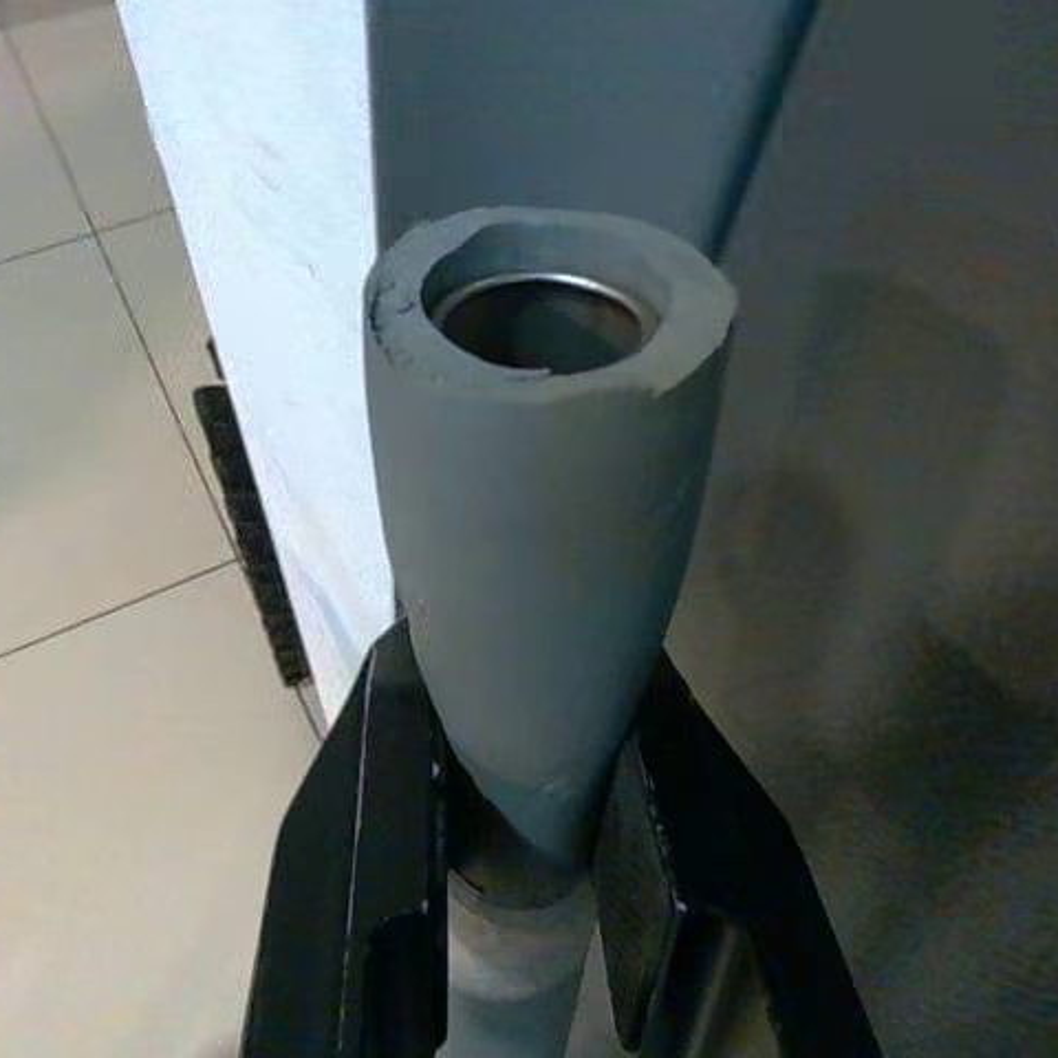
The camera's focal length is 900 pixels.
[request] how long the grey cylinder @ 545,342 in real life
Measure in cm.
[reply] 4.5 cm
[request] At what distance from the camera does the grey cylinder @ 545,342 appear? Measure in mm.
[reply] 68 mm
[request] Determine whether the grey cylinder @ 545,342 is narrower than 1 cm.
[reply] No
